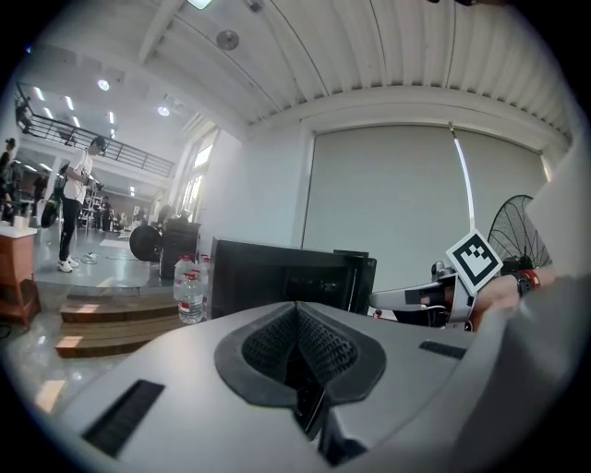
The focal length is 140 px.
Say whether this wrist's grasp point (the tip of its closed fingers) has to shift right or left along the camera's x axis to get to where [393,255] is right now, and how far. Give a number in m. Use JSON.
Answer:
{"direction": "right", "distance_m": 1.101}

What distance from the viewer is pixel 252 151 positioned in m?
2.392

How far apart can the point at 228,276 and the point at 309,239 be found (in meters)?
1.666

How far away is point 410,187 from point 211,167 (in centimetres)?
410.2

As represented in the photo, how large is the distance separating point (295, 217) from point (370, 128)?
5.917 ft

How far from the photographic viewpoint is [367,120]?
1.626m

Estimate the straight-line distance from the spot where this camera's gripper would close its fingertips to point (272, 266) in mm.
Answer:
235

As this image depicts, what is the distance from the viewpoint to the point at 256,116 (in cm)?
219.1

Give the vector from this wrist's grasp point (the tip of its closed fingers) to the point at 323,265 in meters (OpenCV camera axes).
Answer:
(0.076, 0.040, 0.320)

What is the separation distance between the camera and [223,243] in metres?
0.264

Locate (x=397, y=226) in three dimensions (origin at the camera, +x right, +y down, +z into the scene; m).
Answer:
(1.167, -0.107, 1.423)

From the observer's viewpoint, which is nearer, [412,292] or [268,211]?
[412,292]

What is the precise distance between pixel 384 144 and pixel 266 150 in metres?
1.899

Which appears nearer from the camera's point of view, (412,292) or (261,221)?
(412,292)

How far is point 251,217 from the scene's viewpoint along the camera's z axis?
2122mm

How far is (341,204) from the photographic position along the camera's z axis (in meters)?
1.766

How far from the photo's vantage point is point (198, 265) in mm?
1678

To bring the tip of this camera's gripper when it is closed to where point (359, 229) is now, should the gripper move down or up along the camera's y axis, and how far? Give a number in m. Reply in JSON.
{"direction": "up", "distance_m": 0.132}

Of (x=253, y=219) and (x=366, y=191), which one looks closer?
(x=366, y=191)

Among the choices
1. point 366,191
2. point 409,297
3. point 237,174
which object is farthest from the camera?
point 237,174

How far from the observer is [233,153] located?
8.811 ft

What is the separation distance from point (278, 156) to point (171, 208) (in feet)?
12.925

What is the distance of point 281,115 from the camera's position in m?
2.026

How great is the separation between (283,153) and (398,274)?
232.1 centimetres

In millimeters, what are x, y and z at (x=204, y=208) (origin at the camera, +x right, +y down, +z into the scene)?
(-2189, -656, 2931)

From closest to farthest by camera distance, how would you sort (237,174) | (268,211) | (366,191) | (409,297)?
1. (409,297)
2. (366,191)
3. (268,211)
4. (237,174)

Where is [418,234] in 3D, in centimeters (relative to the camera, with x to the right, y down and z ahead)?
(138.1, -2.0, 129.5)
